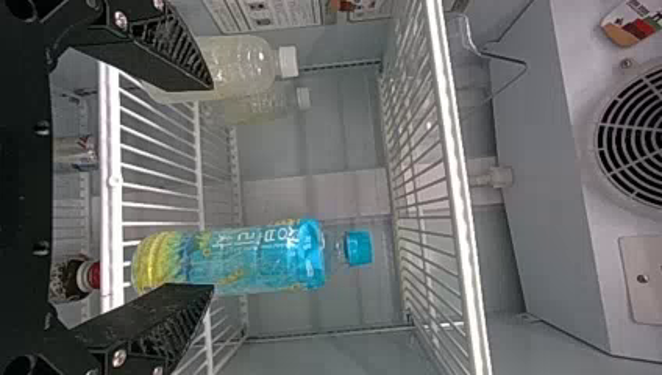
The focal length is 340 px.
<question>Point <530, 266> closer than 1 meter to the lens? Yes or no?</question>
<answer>yes</answer>
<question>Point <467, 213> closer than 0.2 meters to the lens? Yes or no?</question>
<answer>no</answer>
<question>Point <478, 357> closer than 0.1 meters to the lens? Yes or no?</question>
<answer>no</answer>
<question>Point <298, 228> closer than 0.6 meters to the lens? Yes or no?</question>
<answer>yes</answer>
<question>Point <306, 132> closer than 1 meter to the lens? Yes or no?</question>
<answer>yes</answer>
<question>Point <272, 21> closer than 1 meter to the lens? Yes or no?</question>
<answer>yes</answer>
